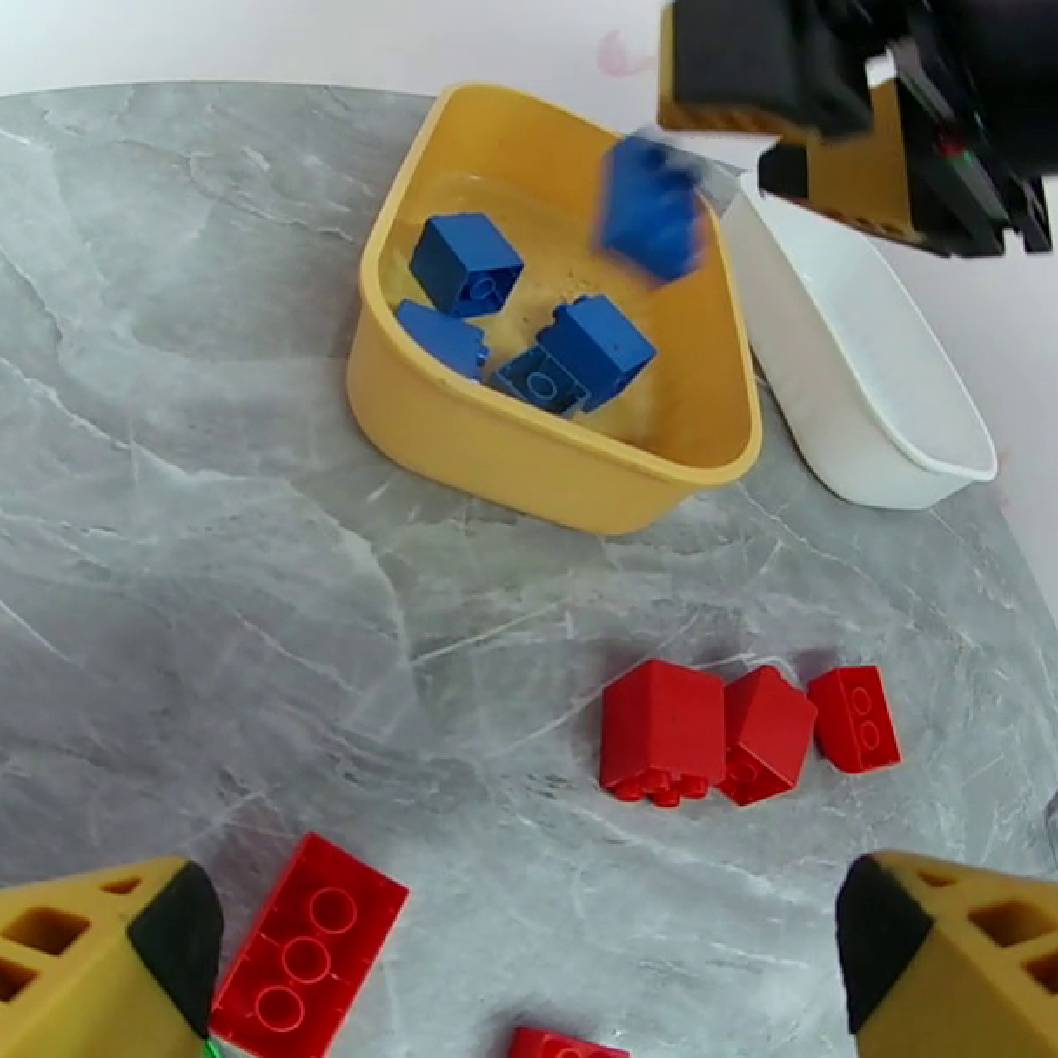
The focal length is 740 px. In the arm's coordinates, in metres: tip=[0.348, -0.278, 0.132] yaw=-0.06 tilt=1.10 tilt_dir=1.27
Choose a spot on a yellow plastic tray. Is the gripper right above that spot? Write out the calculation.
Yellow plastic tray: at (498, 152)
Spot straight below the gripper: (364, 922)
Gap right in the picture ≈ 0.020 m
Gap up in the picture ≈ 0.375 m
Picture right, in the arm's axes = (cos(yaw), sin(yaw)) = (cos(-0.06), sin(-0.06)) = (0.998, -0.060)
Picture up, in the arm's axes = (-sin(yaw), cos(yaw)) = (0.060, 0.998)
Move = gap right × picture right + gap up × picture up = 0.020 × (0.998, -0.060) + 0.375 × (0.060, 0.998) = (0.042, 0.373) m
New position = tip + move = (0.348, -0.278) + (0.042, 0.373) = (0.390, 0.095) m
Distance to move = √(0.042² + 0.373²) = 0.375 m
Lined up (within 0.02 m)? 0.375 ≥ 0.02, so no
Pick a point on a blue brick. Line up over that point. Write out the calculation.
Blue brick: at (463, 267)
Spot straight below the gripper: (364, 922)
Gap right in the picture ≈ 0.008 m
Gap up in the picture ≈ 0.249 m
Picture right, in the arm's axes = (cos(yaw), sin(yaw)) = (cos(-0.06), sin(-0.06)) = (0.998, -0.060)
Picture up, in the arm's axes = (-sin(yaw), cos(yaw)) = (0.060, 0.998)
Move = gap right × picture right + gap up × picture up = 0.008 × (0.998, -0.060) + 0.249 × (0.060, 0.998) = (0.023, 0.248) m
New position = tip + move = (0.348, -0.278) + (0.023, 0.248) = (0.371, -0.030) m
Distance to move = √(0.023² + 0.248²) = 0.249 m
Lined up before moving (within 0.02 m)? 0.249 ≥ 0.02, so no
